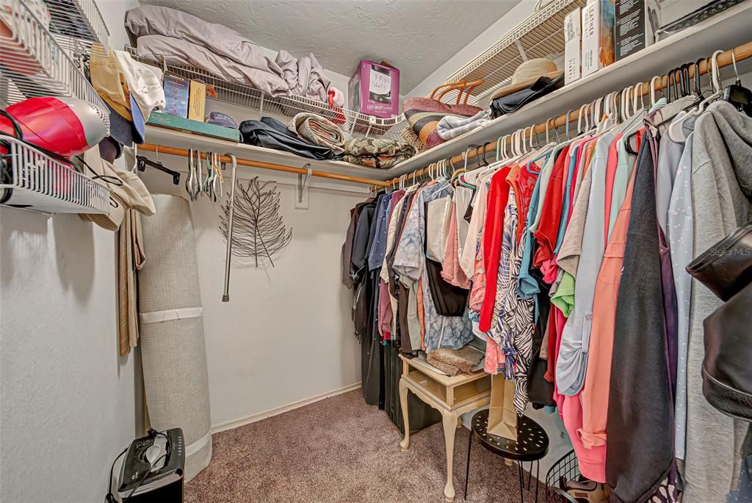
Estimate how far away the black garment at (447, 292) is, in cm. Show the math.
Edge pixels: (439, 262), (447, 316)
Real size ≈ 26.5 cm
Size in the image = sqrt((447 - 439)^2 + (316 - 262)^2) = 55 px
Focal length ≈ 270 px
Distance = focal length * real size / size in the image = 270 * 26.5 / 55 = 130.1 cm
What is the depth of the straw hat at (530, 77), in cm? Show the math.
Edge pixels: (491, 97), (562, 70)
Real size ≈ 30.7 cm
Size in the image = sqrt((562 - 491)^2 + (97 - 70)^2) = 76 px
Distance = focal length * real size / size in the image = 270 * 30.7 / 76 = 109.1 cm
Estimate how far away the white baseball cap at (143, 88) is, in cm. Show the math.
Edge pixels: (117, 50), (148, 118)
Real size ≈ 21.1 cm
Size in the image = sqrt((148 - 117)^2 + (118 - 50)^2) = 75 px
Distance = focal length * real size / size in the image = 270 * 21.1 / 75 = 76.0 cm
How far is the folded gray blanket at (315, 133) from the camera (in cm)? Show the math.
Edge pixels: (291, 120), (346, 142)
Real size ≈ 36.5 cm
Size in the image = sqrt((346 - 291)^2 + (142 - 120)^2) = 59 px
Distance = focal length * real size / size in the image = 270 * 36.5 / 59 = 167.0 cm
